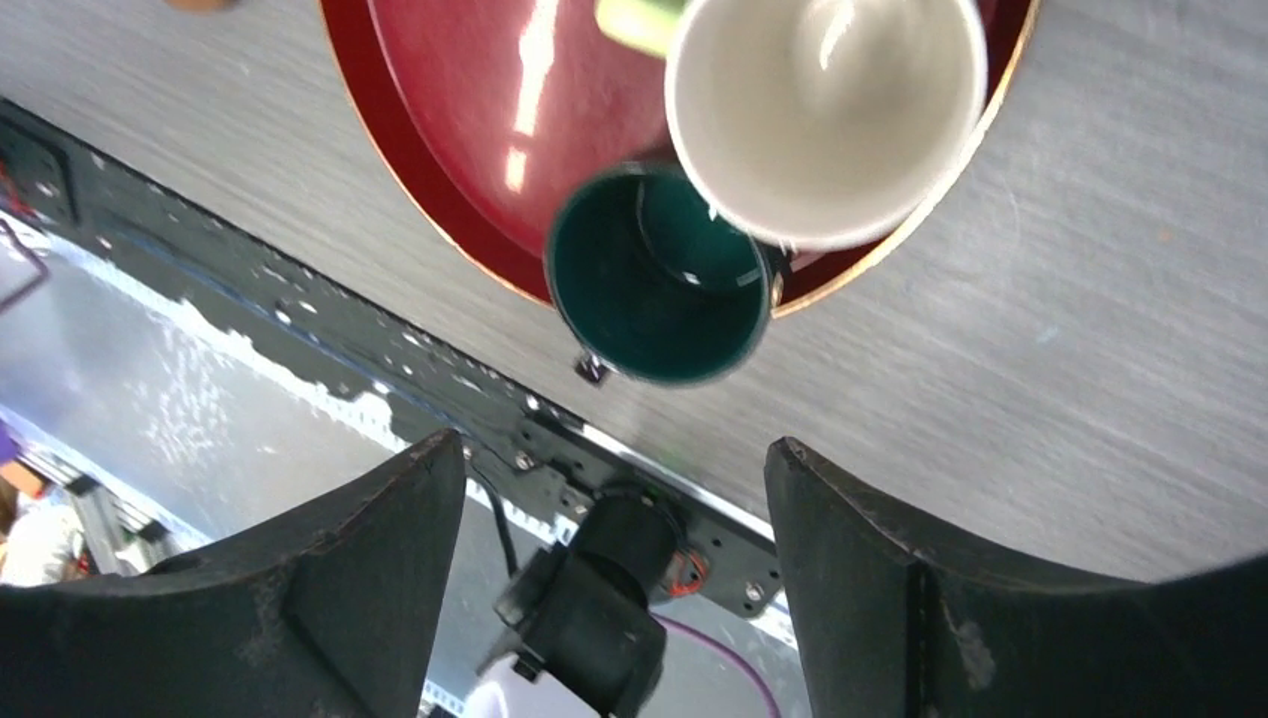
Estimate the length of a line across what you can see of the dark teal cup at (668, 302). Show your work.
Physical span ≈ 8.7 cm
Opposite edges: (559, 213), (743, 363)
Apparent span = √((743 − 559)² + (363 − 213)²) = 237 px
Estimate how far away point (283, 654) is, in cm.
6.9
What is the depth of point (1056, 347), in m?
0.277
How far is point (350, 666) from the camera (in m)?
0.085
